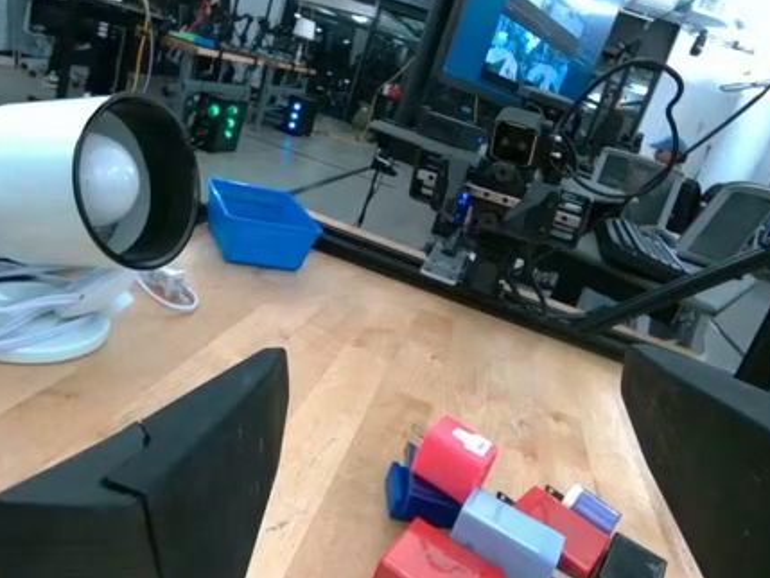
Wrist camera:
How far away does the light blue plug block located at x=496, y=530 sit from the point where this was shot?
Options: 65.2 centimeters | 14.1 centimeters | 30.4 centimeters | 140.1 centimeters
30.4 centimeters

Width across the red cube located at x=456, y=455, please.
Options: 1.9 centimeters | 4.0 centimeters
4.0 centimeters

